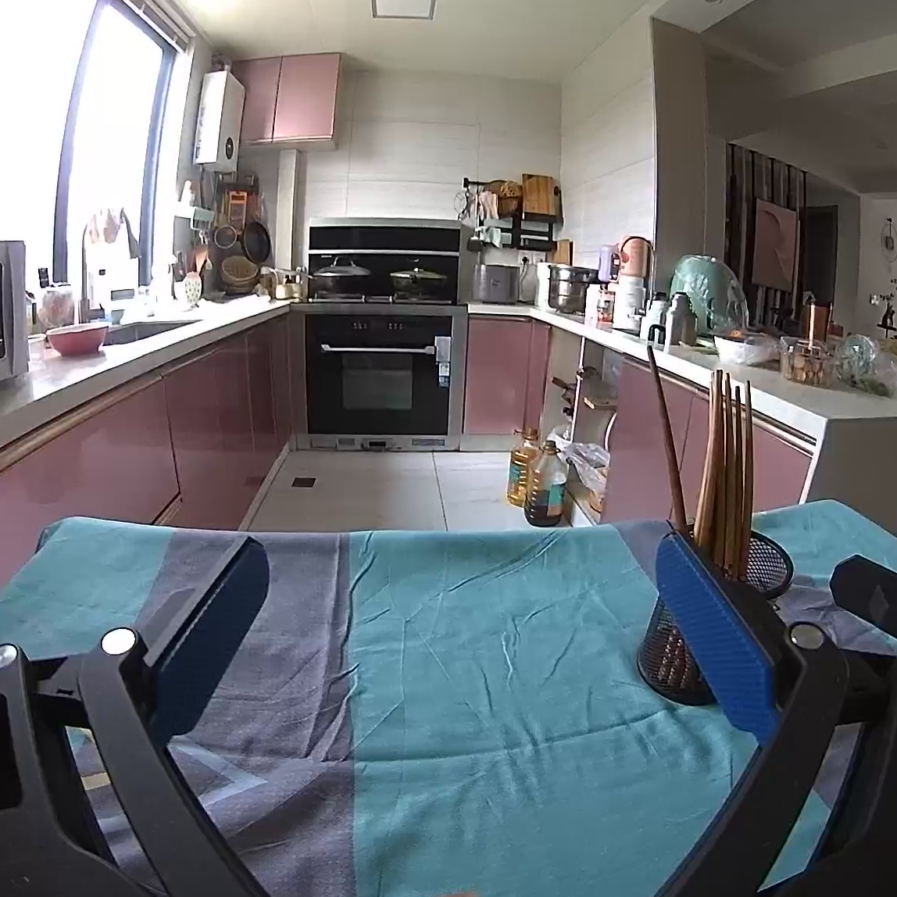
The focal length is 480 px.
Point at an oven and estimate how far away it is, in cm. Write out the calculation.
Location: (385, 370)
Edge pixels: (305, 374), (464, 379)
Span in pixels = √((464 − 305)² + (379 − 374)²) = 159 px
Real span ≈ 81.3 cm
Distance = focal length × real span ÷ span in pixels = 480 × 81.3 ÷ 159 = 245.4 cm
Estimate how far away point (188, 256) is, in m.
2.036
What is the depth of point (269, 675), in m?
0.259
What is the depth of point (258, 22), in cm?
167.7
